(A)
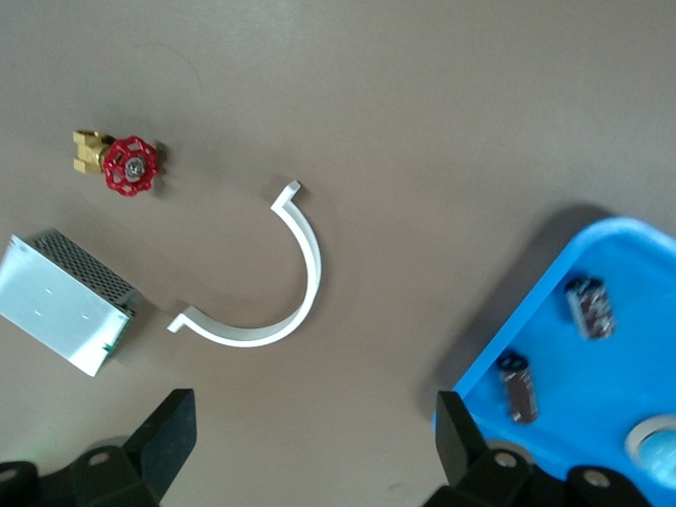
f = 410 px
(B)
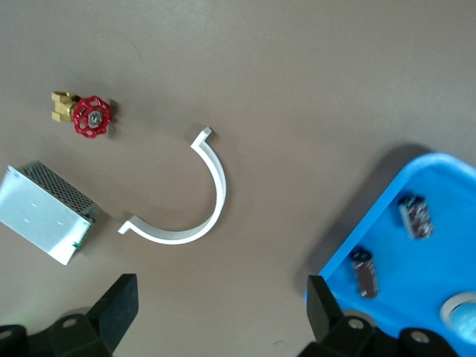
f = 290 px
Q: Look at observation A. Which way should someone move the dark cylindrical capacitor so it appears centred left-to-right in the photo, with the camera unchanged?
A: left
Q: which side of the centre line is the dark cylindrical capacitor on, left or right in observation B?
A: right
